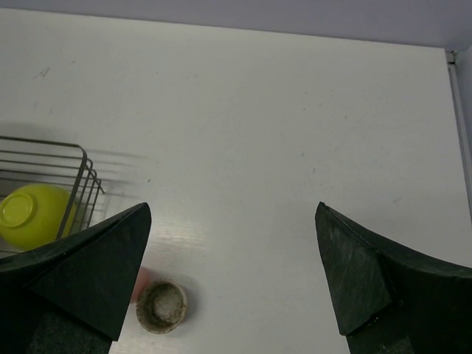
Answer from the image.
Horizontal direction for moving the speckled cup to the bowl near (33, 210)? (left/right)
Left.
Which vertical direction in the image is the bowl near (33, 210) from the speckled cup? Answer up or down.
Up.
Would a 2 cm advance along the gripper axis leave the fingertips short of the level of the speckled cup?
Yes.
